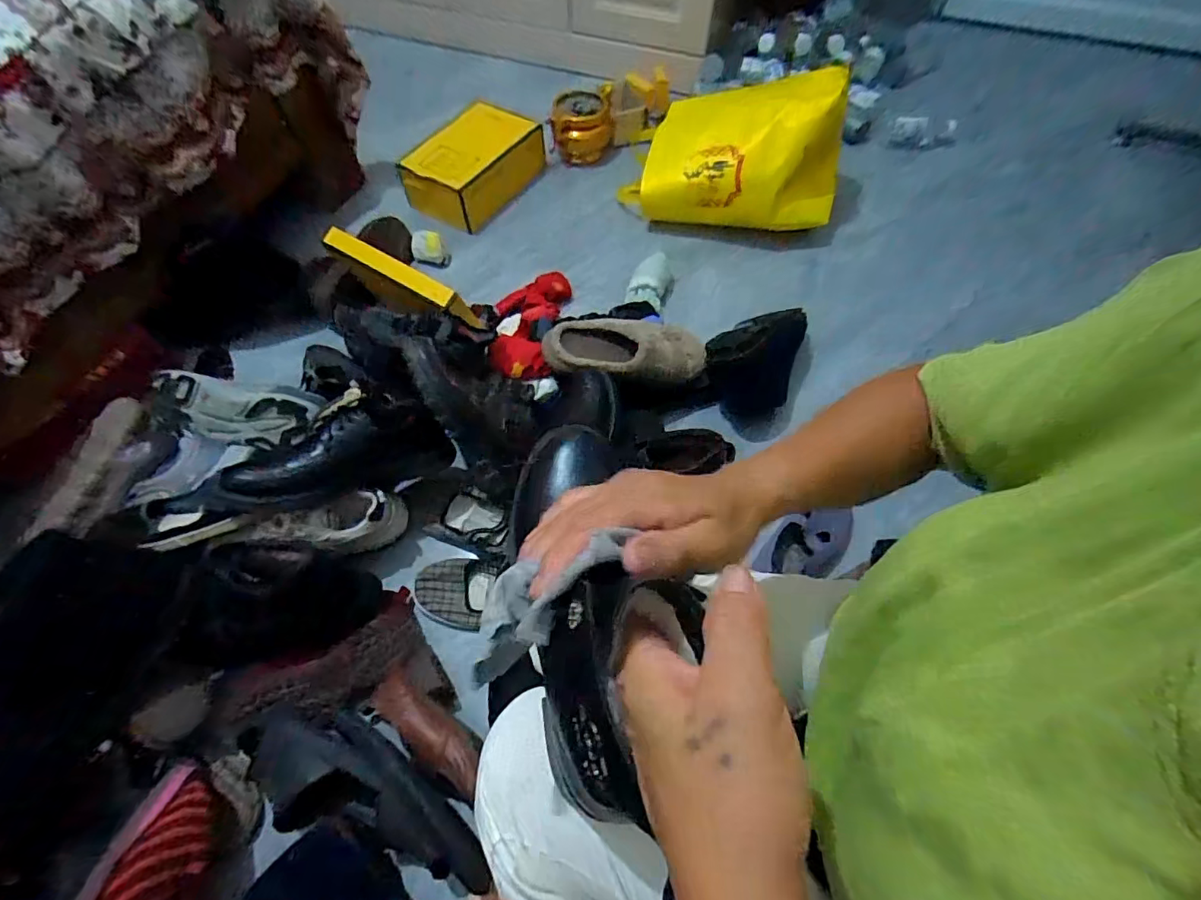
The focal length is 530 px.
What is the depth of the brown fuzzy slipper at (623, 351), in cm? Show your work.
Edge pixels: (542, 339), (706, 359)
Actual size across the view ≈ 26.8 cm
Size in pixels = sqrt((706 - 542)^2 + (359 - 339)^2) = 165 px
Distance from the camera = focal length * actual size / size in pixels = 530 * 26.8 / 165 = 86.1 cm
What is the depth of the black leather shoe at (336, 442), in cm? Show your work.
Edge pixels: (222, 490), (436, 419)
Actual size across the view ≈ 29.7 cm
Size in pixels = sqrt((436 - 222)^2 + (490 - 419)^2) = 225 px
Distance from the camera = focal length * actual size / size in pixels = 530 * 29.7 / 225 = 70.0 cm
